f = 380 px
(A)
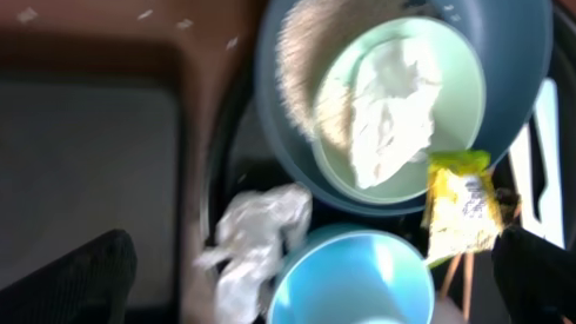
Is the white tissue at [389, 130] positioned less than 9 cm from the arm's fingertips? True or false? false
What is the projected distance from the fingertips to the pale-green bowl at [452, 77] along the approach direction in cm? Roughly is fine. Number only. 17
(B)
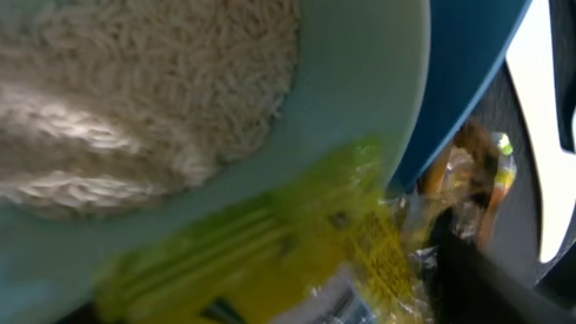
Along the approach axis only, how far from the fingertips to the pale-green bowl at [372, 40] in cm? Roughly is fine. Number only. 1
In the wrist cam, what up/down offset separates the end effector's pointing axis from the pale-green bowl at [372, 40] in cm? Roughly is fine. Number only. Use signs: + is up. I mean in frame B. 5
